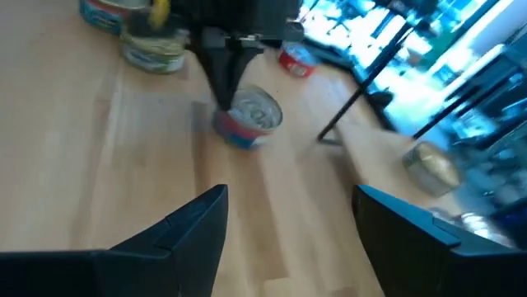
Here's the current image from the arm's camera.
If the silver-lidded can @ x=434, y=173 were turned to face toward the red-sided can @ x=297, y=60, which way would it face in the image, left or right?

Left

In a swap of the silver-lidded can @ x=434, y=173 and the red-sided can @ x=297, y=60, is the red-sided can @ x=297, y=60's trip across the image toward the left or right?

Right

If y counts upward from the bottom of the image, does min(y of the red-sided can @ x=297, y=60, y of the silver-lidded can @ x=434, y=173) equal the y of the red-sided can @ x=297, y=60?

No

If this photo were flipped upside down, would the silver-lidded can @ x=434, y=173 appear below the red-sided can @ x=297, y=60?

No

